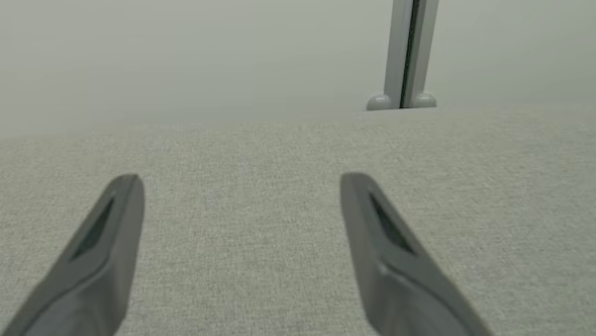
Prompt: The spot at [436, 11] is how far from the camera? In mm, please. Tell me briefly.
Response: From the viewpoint of this photo, the spot at [436, 11] is 758 mm away.

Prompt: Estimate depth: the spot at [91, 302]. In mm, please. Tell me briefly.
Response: Relative to the camera, the spot at [91, 302] sits at a depth of 80 mm.

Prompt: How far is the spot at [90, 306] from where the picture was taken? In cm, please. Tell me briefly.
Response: Measured from the camera, the spot at [90, 306] is 8.0 cm away.

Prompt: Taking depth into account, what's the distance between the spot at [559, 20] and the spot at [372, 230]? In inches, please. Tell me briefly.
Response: The distance of the spot at [559, 20] from the spot at [372, 230] is about 32.7 in.

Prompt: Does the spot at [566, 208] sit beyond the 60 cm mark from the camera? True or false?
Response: false

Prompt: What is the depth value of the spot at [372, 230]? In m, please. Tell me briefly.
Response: The range from the camera to the spot at [372, 230] is 0.090 m.

